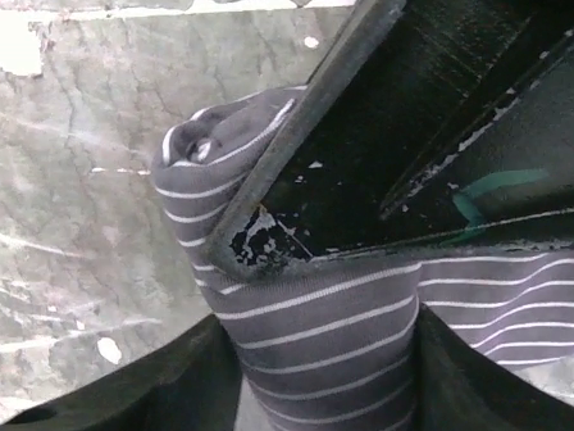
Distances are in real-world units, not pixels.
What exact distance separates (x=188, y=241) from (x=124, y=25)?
0.051m

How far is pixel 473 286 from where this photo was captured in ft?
0.460

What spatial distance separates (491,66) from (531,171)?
0.020 metres

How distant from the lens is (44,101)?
0.432 feet

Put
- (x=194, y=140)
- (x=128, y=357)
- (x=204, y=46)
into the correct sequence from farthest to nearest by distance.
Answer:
(x=128, y=357), (x=204, y=46), (x=194, y=140)

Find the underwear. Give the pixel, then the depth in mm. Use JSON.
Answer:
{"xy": [336, 363], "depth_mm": 117}

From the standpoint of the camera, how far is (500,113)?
8.2 centimetres

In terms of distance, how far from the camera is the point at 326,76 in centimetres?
8.6

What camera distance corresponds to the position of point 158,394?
0.085 metres

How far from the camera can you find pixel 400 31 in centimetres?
8.2

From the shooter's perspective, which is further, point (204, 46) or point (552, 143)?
point (204, 46)

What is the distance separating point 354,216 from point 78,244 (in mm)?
78

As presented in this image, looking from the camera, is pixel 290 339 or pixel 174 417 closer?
pixel 174 417

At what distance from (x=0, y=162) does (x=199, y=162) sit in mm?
58

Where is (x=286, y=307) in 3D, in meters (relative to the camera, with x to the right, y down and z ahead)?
(0.000, 0.019, 0.115)

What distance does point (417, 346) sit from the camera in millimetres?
117

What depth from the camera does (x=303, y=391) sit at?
119mm

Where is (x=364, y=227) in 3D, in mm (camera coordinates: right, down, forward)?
(14, 2, 101)
